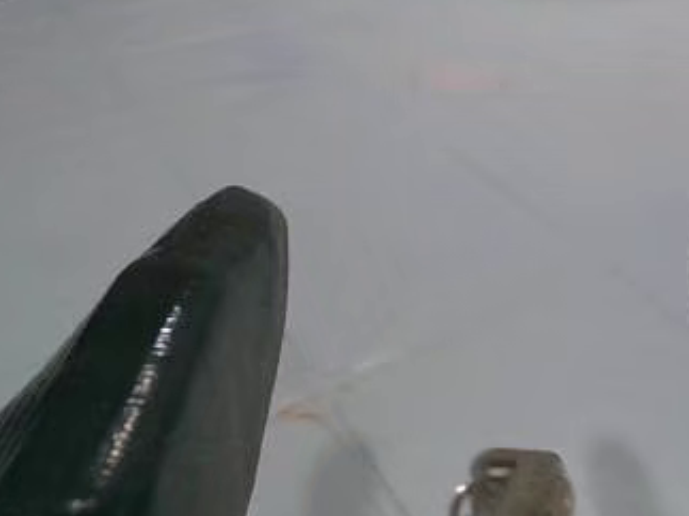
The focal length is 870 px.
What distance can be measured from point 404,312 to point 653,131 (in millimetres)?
183

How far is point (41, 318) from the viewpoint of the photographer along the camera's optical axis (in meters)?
0.278

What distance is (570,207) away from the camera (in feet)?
1.051

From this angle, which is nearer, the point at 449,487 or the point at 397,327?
the point at 449,487

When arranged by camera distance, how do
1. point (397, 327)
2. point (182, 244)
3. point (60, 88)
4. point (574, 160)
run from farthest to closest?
point (60, 88), point (574, 160), point (397, 327), point (182, 244)

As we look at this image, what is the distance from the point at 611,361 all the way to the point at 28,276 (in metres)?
0.190

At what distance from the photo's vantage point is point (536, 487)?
0.639 ft

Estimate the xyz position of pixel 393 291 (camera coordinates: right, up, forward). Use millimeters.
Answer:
(16, -10, 277)

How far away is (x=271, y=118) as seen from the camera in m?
0.416

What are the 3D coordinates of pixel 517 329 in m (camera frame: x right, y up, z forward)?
(0.051, -0.021, 0.254)

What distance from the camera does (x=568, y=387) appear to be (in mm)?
228

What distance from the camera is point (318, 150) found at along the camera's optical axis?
14.91 inches

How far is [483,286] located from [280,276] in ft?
0.598

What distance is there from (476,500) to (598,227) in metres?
0.143

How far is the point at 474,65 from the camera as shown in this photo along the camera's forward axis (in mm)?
471

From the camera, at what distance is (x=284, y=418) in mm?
226

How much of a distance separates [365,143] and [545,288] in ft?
0.451

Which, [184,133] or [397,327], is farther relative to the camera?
[184,133]

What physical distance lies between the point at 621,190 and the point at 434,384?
0.465ft

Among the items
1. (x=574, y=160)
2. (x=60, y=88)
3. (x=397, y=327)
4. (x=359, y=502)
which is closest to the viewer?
(x=359, y=502)

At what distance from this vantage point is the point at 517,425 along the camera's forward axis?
21.7cm

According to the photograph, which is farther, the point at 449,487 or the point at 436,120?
the point at 436,120

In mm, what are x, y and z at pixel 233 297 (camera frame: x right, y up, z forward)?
(-9, -3, 76)
